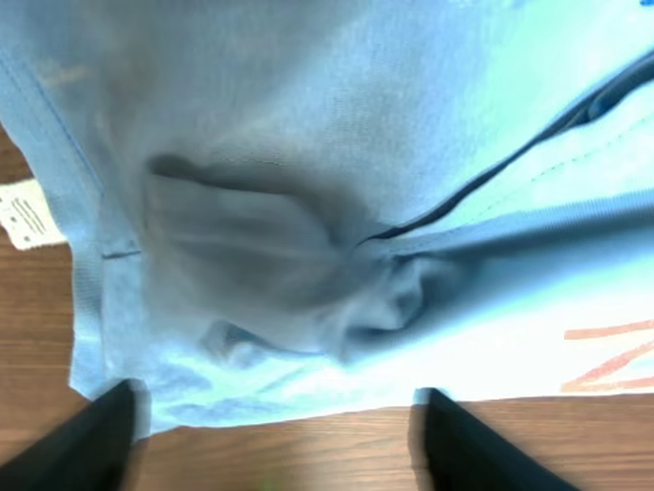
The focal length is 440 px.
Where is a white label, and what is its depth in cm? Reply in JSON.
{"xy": [22, 220], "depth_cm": 15.6}
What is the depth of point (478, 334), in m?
0.16
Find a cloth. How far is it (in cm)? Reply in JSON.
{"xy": [322, 164], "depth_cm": 13.3}
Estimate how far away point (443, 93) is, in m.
0.12
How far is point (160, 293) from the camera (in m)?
0.16
